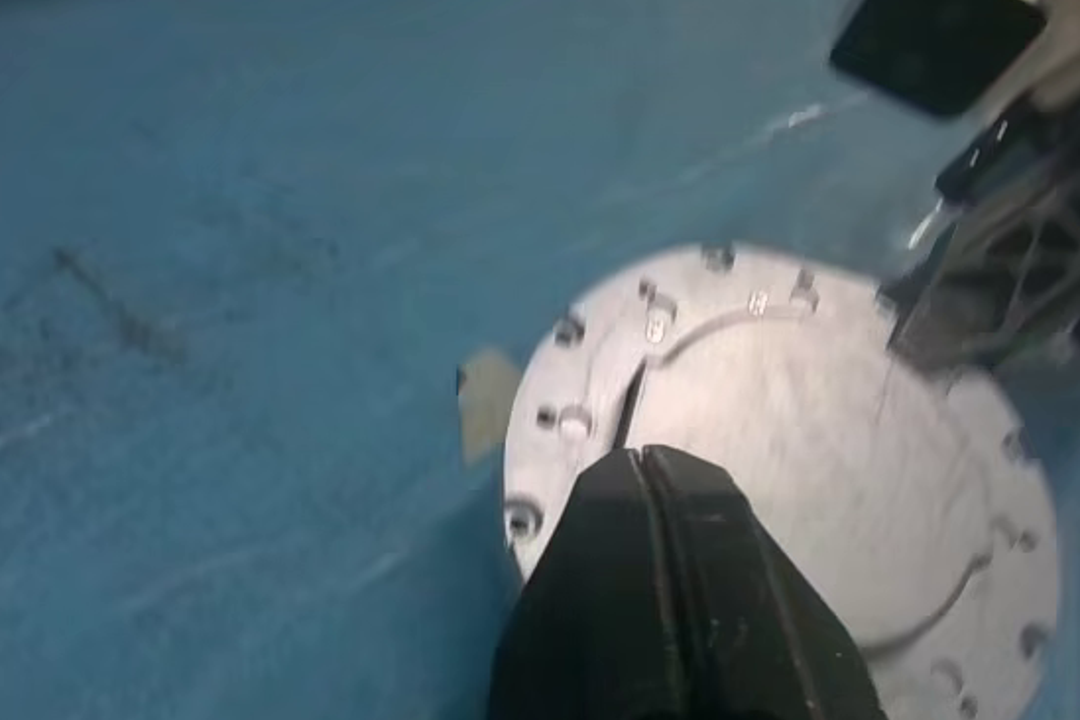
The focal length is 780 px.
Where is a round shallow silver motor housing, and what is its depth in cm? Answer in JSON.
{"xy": [896, 482], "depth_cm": 12.8}
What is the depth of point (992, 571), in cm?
12.6
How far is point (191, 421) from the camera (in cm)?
16.9
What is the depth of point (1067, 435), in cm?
20.2
